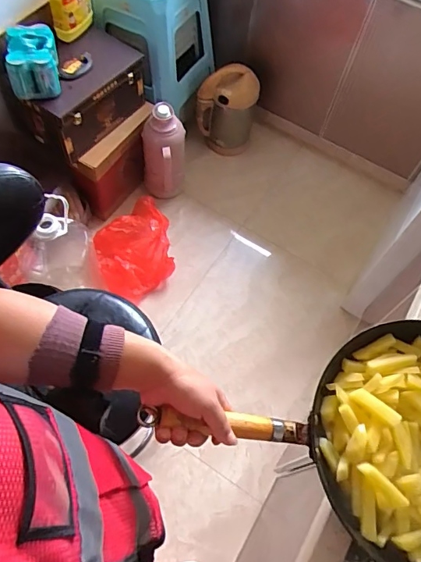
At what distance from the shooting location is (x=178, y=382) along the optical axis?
49.3 centimetres

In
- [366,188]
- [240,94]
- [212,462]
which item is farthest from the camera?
[366,188]

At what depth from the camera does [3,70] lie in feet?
3.99

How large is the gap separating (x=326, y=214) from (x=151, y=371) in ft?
4.51

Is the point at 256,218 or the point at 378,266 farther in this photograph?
the point at 256,218

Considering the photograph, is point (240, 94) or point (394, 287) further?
point (240, 94)

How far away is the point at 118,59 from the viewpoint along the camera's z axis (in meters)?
1.35

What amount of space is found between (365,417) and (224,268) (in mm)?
1022

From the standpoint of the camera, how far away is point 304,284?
5.271 feet

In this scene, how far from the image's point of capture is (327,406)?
0.61m

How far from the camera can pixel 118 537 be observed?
0.44m

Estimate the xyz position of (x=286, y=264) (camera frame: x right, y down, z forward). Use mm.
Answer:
(274, -58, 1639)

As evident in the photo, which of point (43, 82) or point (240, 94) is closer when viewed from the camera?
point (43, 82)

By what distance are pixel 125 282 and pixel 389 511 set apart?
1081 mm

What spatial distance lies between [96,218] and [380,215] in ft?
3.48

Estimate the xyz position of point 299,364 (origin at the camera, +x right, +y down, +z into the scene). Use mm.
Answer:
(278, 260, 1422)

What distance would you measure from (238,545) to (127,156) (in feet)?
3.86

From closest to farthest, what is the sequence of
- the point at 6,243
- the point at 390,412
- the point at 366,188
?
the point at 390,412 < the point at 6,243 < the point at 366,188

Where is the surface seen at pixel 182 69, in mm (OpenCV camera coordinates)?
(-97, -726, 1535)

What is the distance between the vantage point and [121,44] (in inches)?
56.74

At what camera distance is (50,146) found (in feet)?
4.53

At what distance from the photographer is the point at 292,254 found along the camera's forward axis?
1.66 m

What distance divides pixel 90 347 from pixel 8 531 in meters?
0.21
